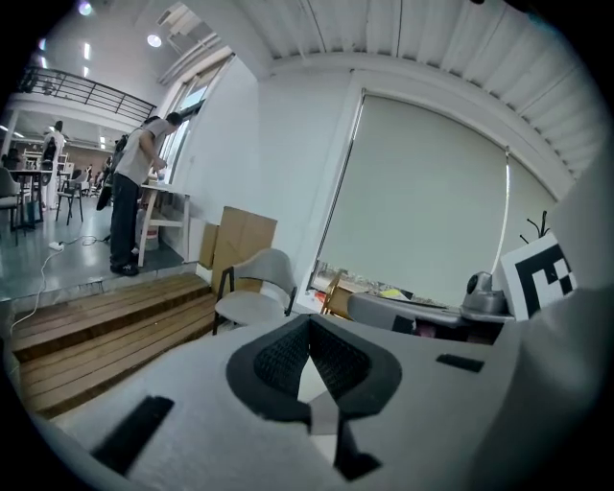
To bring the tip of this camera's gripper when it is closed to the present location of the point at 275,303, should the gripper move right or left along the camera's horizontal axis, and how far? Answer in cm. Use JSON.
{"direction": "left", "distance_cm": 23.0}

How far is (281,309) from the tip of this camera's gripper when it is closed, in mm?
941

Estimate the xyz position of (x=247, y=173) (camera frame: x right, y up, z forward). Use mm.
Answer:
(-551, 678, 1229)

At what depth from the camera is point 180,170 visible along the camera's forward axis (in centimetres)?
159.8

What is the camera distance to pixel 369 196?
44.29 inches

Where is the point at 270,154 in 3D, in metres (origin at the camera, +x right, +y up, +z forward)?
(-0.325, 0.808, 1.154)

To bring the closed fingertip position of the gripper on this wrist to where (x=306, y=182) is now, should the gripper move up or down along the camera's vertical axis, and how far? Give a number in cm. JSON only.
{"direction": "up", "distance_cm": 53.8}

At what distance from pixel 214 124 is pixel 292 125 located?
1.214m

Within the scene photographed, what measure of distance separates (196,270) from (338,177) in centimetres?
177.0

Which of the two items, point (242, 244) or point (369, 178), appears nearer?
point (369, 178)

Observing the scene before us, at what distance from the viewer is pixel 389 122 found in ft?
3.270

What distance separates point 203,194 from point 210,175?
0.776ft

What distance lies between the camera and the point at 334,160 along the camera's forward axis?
1004mm

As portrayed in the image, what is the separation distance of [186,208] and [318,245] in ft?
4.398

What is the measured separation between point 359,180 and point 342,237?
1.695 feet

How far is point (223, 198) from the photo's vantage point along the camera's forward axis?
4.376 ft

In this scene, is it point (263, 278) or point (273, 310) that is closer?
point (273, 310)

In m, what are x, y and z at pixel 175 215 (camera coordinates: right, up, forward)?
(-1.507, 0.337, 1.304)

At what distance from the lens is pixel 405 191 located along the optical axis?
1.030 meters

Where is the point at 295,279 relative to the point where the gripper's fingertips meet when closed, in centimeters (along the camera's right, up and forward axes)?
(-9.1, -22.9, 102.7)

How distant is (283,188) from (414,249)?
121.2cm

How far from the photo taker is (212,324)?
98.5 centimetres

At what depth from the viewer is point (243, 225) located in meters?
1.234

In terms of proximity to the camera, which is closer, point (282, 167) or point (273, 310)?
point (273, 310)

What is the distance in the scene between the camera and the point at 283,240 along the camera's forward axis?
3.783 ft
